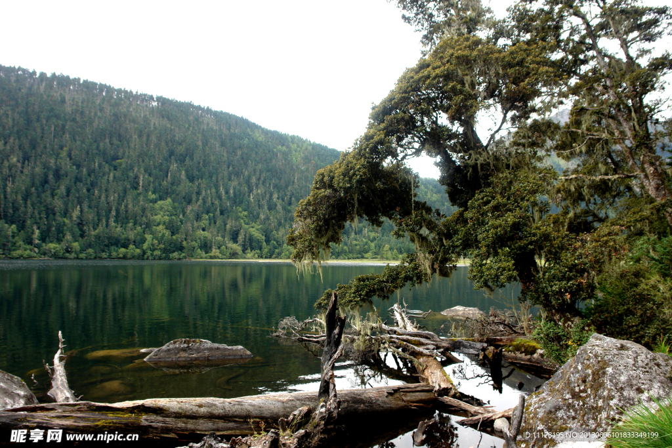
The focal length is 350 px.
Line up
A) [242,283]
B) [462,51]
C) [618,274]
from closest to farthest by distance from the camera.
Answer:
[618,274] < [462,51] < [242,283]

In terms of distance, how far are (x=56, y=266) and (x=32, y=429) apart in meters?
85.9

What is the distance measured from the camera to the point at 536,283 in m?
10.5

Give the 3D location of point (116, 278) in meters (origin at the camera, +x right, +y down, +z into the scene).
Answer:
(-31.96, 7.93, 51.22)

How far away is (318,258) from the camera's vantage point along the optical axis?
14188mm

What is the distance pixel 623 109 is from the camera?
42.8ft

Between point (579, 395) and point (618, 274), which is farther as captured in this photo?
point (618, 274)

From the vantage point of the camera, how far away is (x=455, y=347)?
14531 millimetres

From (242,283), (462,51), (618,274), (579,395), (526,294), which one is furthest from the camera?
(242,283)

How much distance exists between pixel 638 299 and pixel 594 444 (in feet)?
17.5

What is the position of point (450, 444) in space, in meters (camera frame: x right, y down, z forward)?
(2.51, 4.83, 7.70)

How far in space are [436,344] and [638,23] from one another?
1479cm

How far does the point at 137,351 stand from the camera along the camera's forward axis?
1617cm

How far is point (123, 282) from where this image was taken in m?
46.4

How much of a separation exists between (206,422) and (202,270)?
73334 mm

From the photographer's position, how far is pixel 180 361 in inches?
583

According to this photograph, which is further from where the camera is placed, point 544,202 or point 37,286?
point 37,286

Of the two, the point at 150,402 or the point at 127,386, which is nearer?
the point at 150,402

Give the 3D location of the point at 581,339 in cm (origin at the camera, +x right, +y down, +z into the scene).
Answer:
(632, 297, 905)

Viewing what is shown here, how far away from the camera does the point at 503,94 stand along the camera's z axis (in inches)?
516

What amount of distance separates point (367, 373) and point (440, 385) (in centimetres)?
461

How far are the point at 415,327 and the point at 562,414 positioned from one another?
12.2 metres

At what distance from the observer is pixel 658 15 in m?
13.4
